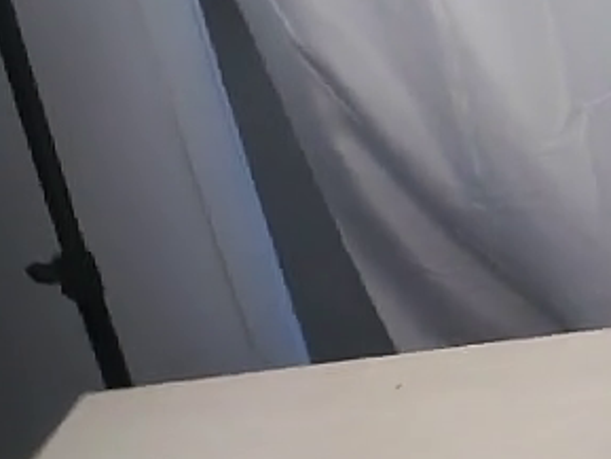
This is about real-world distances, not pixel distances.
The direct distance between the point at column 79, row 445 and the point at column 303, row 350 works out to 17.9 in.
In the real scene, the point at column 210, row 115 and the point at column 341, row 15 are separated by 9.0 in, point to point.
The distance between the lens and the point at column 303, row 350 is 45.0 in.
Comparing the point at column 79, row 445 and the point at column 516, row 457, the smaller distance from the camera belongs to the point at column 516, row 457.
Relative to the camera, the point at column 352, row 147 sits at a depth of 37.1 in.
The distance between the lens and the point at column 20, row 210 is 46.2 in.
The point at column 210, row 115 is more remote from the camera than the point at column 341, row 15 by 7.2 in.
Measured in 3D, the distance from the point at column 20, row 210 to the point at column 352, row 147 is 16.9 in.
